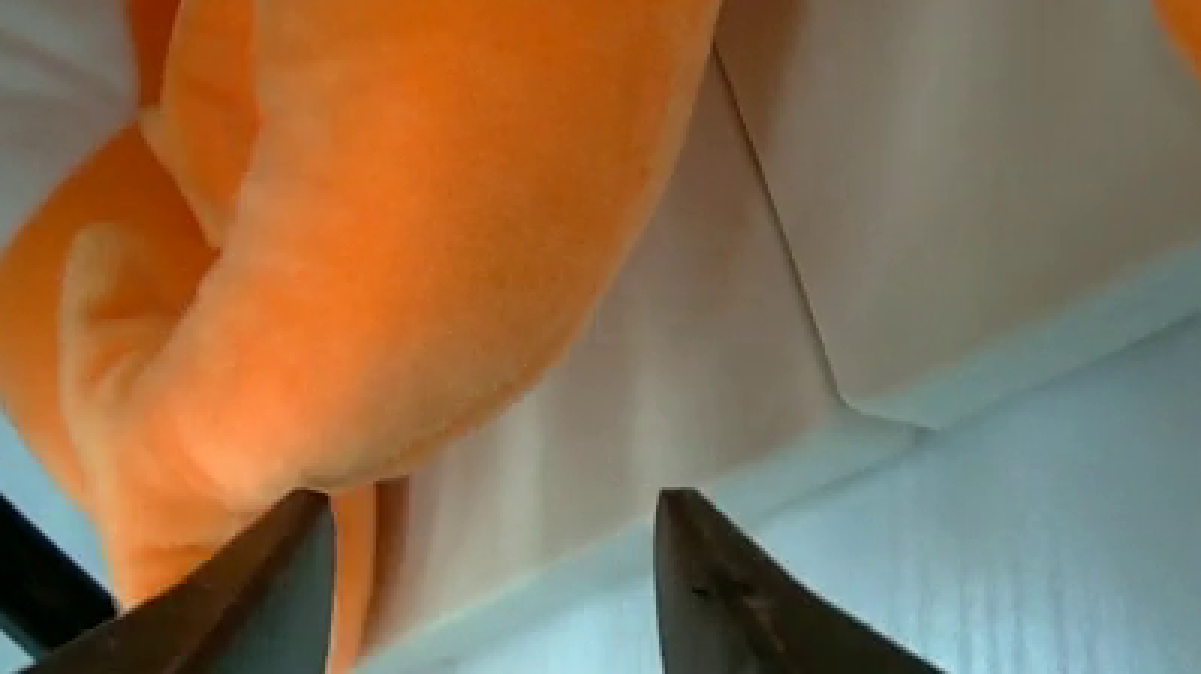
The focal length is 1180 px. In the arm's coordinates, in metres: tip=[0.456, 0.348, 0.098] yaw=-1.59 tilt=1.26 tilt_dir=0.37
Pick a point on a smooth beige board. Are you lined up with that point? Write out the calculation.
Smooth beige board: at (976, 133)
Where the gripper would land, going straight down: (835, 532)
Error right in the picture ≈ 0.044 m
Error up in the picture ≈ 0.050 m
Picture right, in the arm's axes = (cos(yaw), sin(yaw)) = (cos(-1.59), sin(-1.59)) = (-0.019, -1.000)
Picture up, in the arm's axes = (-sin(yaw), cos(yaw)) = (1.000, -0.019)
Move = error right · picture right + error up · picture up = 0.044 · (-0.019, -1.000) + 0.050 · (1.000, -0.019) = (0.049, -0.045) m
Target = tip + move = (0.456, 0.348) + (0.049, -0.045) = (0.505, 0.303) m
Distance to move = √(0.049² + (-0.045)²) = 0.067 m
Lined up (within 0.02 m)? 0.067 ≥ 0.02, so no
